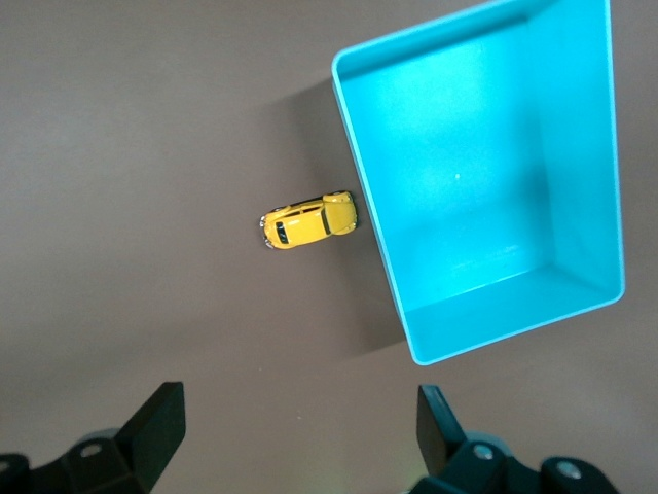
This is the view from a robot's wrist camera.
foreground pick, the point at (417, 50) vs the point at (629, 384): point at (417, 50)
the point at (625, 357) depth value (cm): 58.2
the point at (145, 58) distance to camera (cm): 40.0
the point at (432, 342) camera depth (cm): 45.4
closer to viewer the point at (294, 141) vs the point at (358, 321): point at (294, 141)
Euclidean the point at (294, 141)–the point at (625, 357) (cm): 56.9
